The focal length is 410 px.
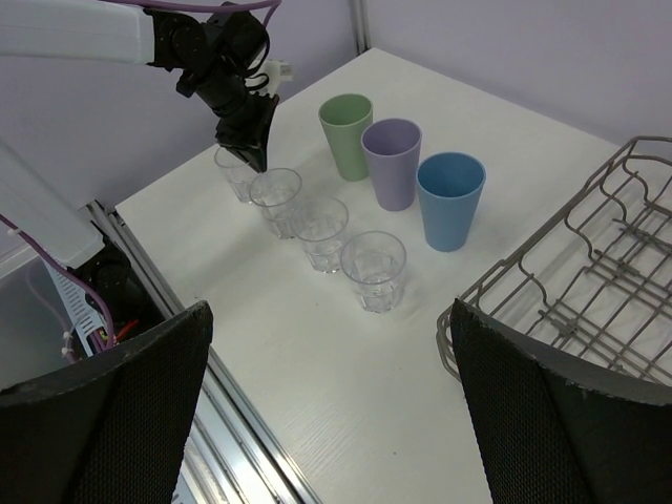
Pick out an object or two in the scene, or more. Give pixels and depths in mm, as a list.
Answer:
- metal rail (242, 420): 507 mm

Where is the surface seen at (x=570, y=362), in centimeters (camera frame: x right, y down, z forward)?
(5.2, 2.4, 8.9)

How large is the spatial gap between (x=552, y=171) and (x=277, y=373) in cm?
53.3

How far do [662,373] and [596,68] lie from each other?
46.8 centimetres

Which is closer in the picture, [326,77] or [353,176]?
[353,176]

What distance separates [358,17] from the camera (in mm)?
965

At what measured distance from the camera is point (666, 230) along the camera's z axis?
0.560 metres

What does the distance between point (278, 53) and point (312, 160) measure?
0.308m

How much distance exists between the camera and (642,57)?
0.588m

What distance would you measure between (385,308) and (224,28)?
407mm

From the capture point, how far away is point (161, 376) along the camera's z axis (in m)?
0.106

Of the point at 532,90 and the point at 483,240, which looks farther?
the point at 532,90

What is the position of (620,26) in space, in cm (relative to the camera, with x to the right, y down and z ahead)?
(41.2, -32.6, 58.6)

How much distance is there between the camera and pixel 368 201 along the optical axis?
69.3cm

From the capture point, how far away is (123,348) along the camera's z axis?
0.334 ft

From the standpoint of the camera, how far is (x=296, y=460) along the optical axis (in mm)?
470

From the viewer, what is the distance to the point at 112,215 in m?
0.802

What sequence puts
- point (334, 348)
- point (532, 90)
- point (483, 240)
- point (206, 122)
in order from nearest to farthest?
point (334, 348)
point (483, 240)
point (532, 90)
point (206, 122)
